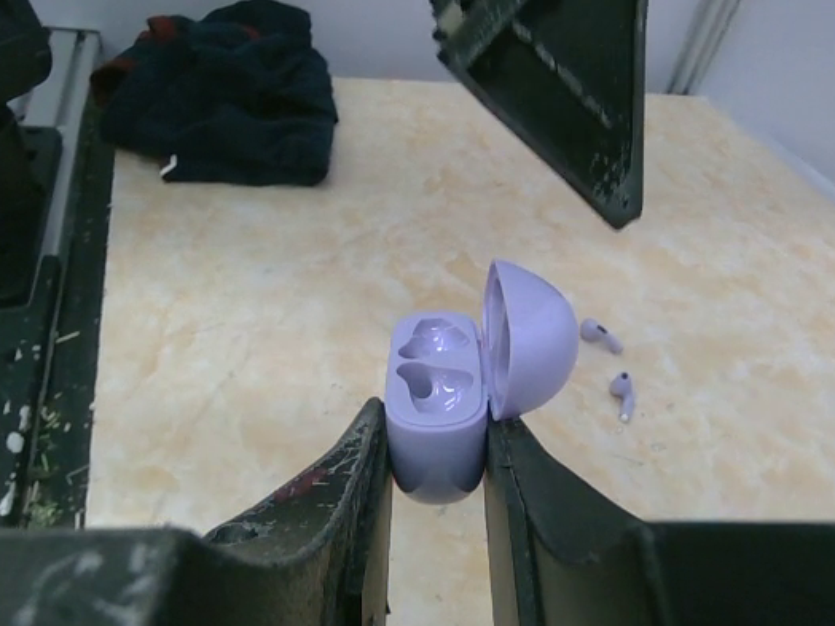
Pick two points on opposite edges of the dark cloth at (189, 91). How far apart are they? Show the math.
Actual span ≈ 20.0 cm
Edges: (94, 91), (332, 91)
Span in pixels = 332 − 94 = 238 px
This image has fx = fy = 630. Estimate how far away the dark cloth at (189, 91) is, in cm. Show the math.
Distance = focal length × actual span / span in pixels = 630 × 20.0 / 238 = 52.9 cm
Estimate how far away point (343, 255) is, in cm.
45.5
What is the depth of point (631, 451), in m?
0.376
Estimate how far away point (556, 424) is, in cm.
38.0
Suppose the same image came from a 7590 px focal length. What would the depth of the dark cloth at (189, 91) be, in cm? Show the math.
Distance = focal length × actual span / span in pixels = 7590 × 20.0 / 238 = 637.8 cm
